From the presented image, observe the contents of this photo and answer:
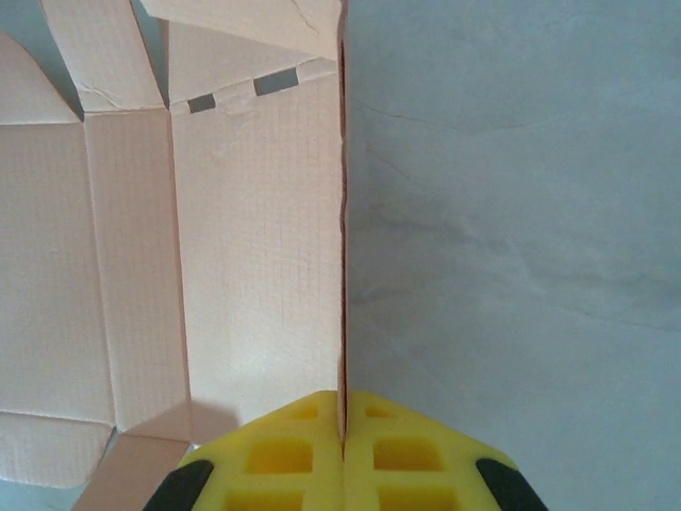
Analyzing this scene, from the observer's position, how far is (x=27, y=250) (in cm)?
19.2

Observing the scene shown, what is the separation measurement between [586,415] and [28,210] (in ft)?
0.834

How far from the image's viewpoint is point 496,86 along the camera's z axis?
0.513 ft

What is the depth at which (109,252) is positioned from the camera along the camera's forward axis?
185 mm

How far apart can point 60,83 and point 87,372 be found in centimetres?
13.4

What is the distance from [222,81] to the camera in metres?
0.164

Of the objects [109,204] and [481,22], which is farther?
[109,204]

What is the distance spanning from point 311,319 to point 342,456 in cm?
10.8

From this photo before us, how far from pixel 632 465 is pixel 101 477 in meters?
0.219

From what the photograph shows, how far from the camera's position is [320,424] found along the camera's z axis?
77 mm

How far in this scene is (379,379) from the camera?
176 millimetres

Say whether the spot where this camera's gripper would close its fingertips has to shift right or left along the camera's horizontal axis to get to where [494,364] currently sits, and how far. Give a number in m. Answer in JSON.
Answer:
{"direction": "right", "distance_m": 0.062}

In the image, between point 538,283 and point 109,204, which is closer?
point 538,283

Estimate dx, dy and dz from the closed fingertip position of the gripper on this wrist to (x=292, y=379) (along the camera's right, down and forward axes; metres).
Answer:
(-0.020, 0.017, 0.084)

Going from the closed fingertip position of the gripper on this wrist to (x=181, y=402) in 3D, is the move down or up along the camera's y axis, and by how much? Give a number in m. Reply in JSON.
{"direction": "down", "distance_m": 0.032}

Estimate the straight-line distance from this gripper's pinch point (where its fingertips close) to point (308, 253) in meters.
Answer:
0.087

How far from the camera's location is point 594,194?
154mm

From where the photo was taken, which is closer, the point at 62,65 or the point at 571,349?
the point at 571,349

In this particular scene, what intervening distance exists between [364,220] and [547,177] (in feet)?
0.233

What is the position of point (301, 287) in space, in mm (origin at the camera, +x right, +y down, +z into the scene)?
(-14, 13, 173)

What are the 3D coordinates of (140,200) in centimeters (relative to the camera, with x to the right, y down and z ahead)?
(-8.4, -2.4, 17.9)

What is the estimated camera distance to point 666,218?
0.495 ft

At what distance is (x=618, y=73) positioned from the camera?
14.9 cm

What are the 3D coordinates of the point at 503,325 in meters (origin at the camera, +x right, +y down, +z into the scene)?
(0.067, 0.027, 0.165)

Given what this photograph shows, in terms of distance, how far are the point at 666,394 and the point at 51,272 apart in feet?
0.864
